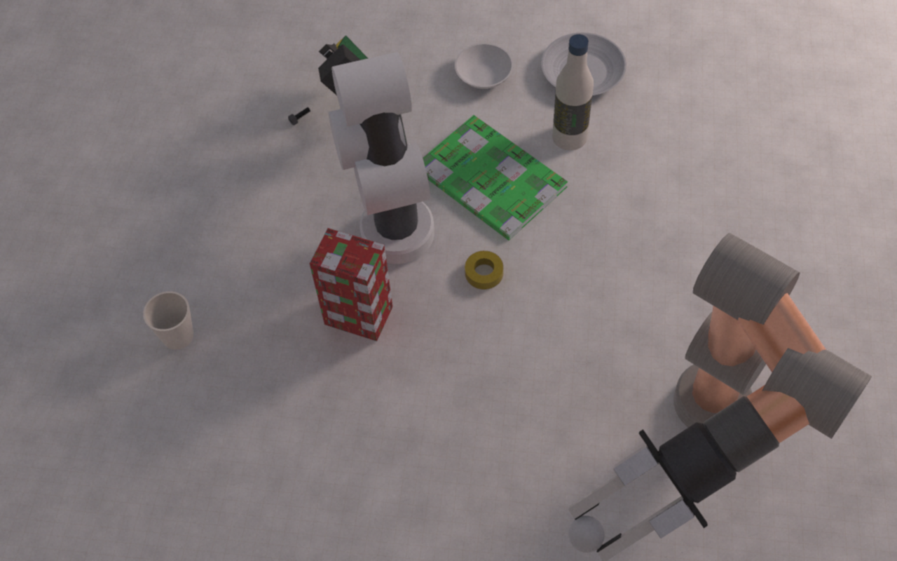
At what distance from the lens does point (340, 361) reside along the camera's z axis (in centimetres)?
174.3

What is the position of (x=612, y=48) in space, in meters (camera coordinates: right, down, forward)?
(0.290, -0.411, 2.036)

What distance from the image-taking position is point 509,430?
167.4cm

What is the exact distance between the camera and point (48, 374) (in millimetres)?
1746

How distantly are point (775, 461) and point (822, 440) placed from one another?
0.257ft

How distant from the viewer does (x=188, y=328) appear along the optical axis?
173.3cm

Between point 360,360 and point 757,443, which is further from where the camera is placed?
point 360,360

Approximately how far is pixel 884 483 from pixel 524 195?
2.293 ft

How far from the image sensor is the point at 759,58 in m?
2.039

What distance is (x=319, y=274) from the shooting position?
164.4 centimetres

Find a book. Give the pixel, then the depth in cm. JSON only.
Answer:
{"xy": [492, 177], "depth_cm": 189.9}

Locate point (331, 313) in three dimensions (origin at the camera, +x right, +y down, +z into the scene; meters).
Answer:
(-0.177, 0.050, 1.735)

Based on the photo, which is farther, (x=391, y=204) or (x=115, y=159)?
(x=115, y=159)

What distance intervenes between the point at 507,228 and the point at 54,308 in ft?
2.387

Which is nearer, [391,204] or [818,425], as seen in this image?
[818,425]

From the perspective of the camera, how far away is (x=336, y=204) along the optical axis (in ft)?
6.227

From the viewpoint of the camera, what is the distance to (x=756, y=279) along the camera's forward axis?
1288mm

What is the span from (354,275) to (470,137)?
1.447 feet
